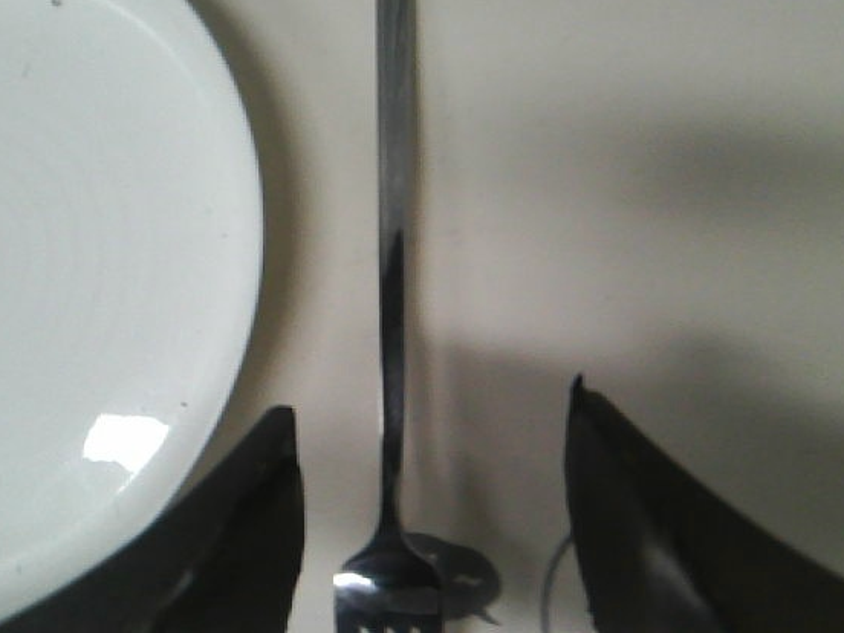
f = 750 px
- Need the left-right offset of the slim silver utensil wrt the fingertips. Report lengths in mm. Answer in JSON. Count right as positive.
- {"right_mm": -11}
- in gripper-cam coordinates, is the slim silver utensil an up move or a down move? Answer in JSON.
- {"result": "down"}
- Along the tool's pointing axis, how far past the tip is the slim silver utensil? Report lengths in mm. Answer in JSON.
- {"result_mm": 32}
